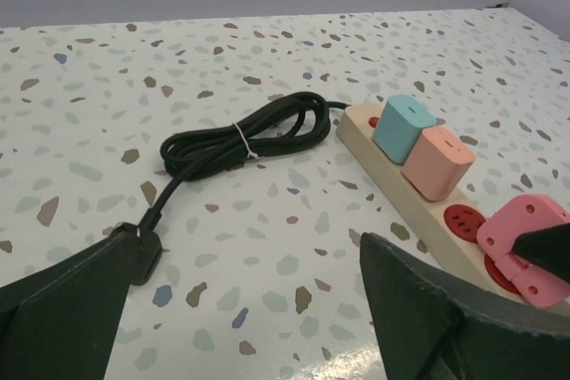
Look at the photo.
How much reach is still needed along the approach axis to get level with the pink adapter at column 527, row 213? 6.8 centimeters ahead.
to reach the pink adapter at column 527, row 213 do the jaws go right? yes
